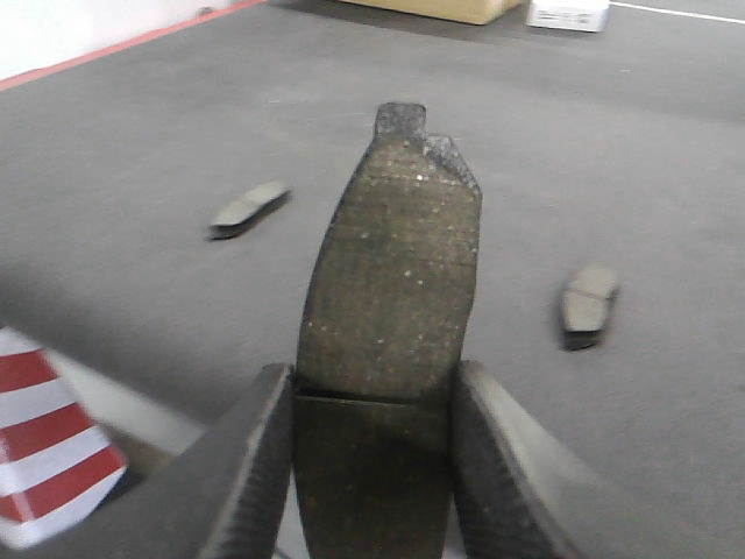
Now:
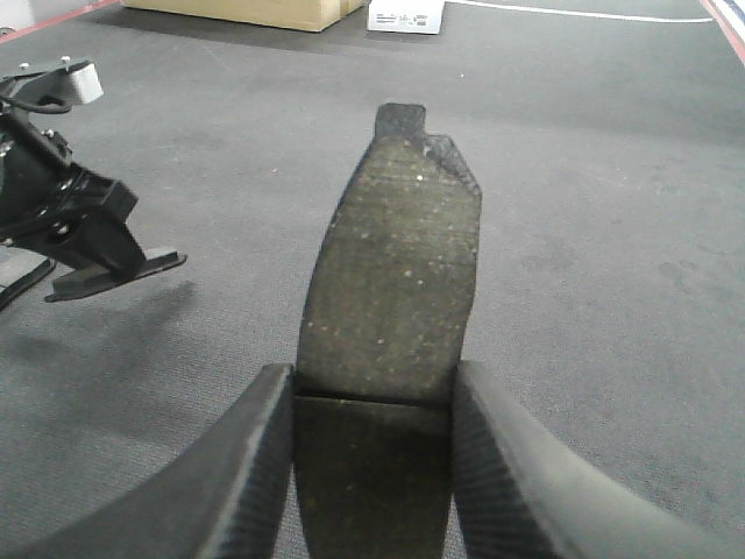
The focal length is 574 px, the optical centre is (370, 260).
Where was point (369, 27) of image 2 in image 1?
[531, 22]
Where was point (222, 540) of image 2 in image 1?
on the gripper
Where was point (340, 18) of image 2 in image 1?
[504, 12]
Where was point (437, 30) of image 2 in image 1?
[599, 29]
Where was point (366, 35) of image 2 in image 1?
[529, 30]
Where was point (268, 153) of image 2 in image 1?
[448, 124]
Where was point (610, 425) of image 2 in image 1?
out of view
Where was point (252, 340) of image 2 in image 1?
hidden
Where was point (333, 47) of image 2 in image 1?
[497, 39]
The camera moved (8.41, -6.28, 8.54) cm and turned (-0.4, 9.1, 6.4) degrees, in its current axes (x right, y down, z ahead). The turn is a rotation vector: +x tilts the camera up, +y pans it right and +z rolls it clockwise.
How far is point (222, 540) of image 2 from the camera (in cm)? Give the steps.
In image 1: it moves with the camera, so can't triangulate
Depth ~ 6.5 cm
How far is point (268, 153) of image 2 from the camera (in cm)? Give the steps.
In image 1: (448, 124)
Lens distortion: small
With the camera's turn undone = (448, 124) rotated by (0.4, -9.1, -6.4) degrees = (341, 118)
Shift in x = 341 - 268 = 73 px
Pixels from centre = 341 - 370 = -29 px
Depth = (focal length * move right - pixels from centre * move ahead) / shift = (574 * 8.41 - (-29) * 8.54) / 73 = (4827.34 - (-247.66)) / 73 = 5075 / 73 = 69.5 cm
